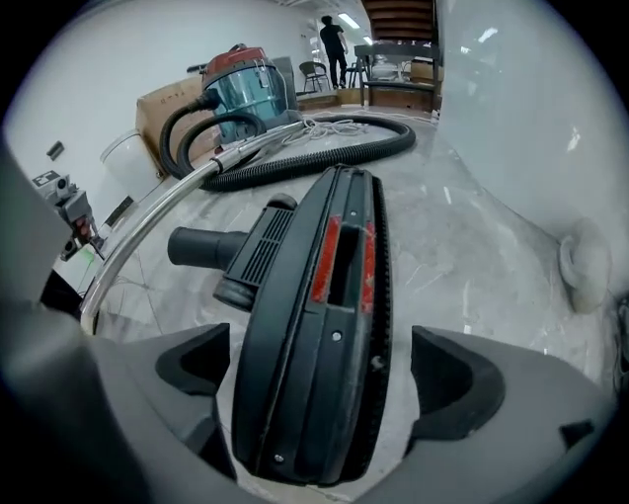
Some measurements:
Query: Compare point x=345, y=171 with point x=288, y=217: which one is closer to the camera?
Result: point x=288, y=217
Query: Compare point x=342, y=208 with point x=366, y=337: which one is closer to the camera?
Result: point x=366, y=337
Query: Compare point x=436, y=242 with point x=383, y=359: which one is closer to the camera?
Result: point x=383, y=359
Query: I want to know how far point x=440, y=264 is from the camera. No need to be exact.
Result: 116 mm
